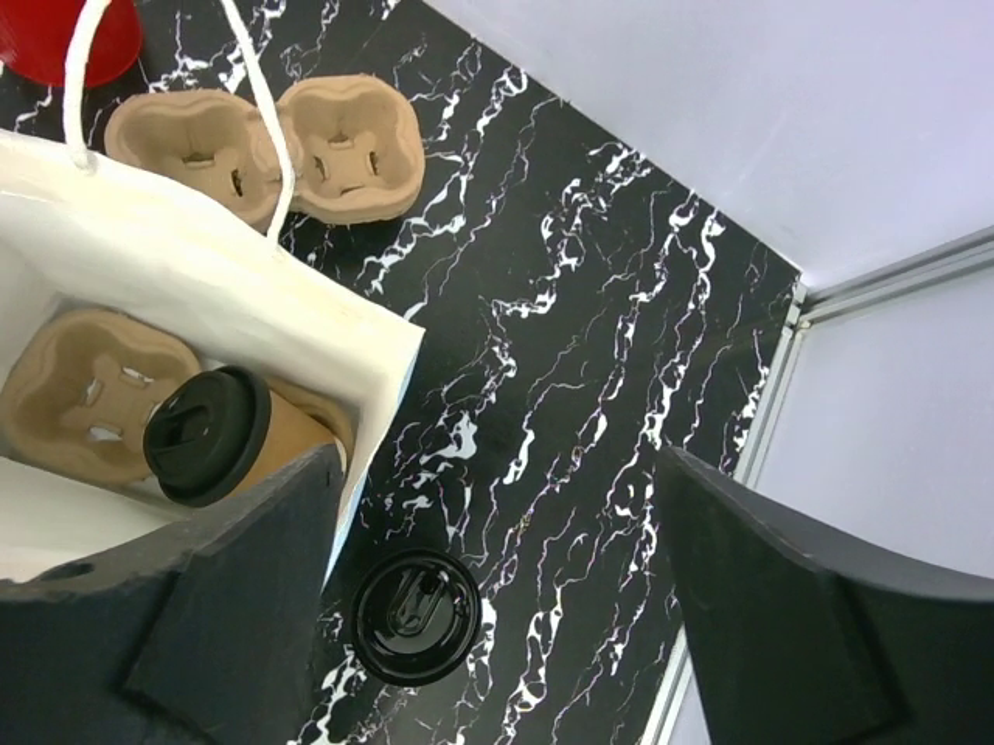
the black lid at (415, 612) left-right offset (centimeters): left by 5.8
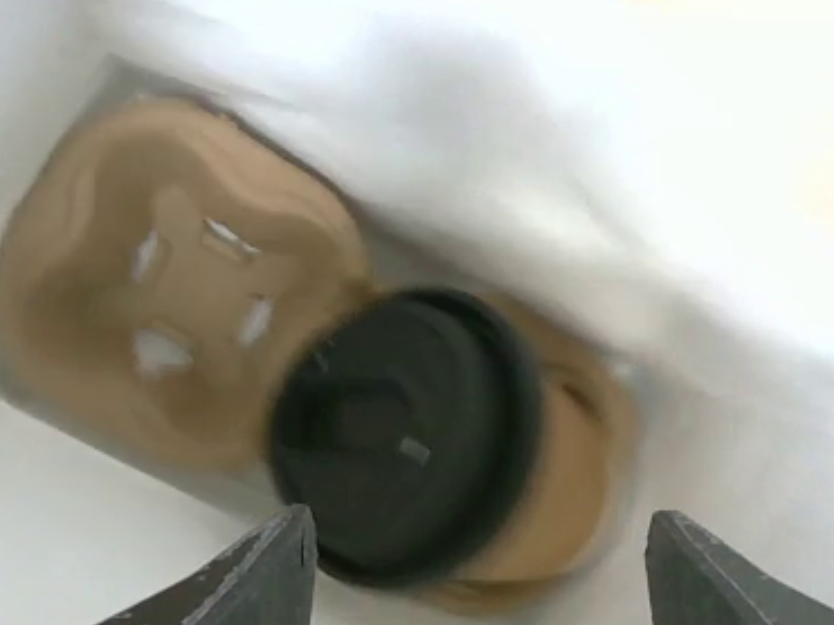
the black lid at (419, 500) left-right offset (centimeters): left by 1.7
